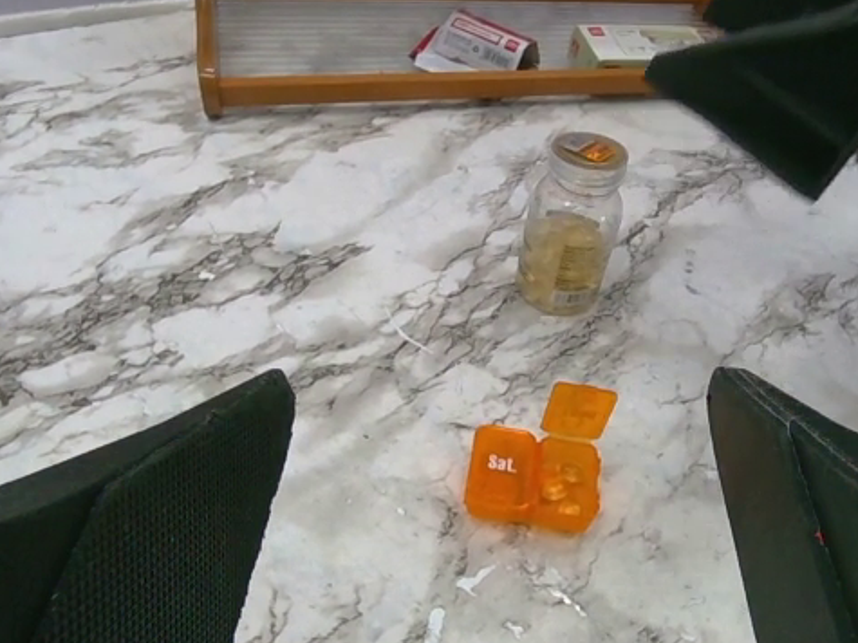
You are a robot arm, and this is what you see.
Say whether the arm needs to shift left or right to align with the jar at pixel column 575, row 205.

Right.

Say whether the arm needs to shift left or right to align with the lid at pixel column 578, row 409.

Right.

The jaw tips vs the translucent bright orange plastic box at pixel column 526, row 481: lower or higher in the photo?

Higher.

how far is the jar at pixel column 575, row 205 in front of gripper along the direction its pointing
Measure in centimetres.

18.4 cm.

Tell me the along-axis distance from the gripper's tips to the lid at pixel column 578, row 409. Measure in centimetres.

7.9 cm.

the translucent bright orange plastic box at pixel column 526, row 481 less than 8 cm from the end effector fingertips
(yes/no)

No.

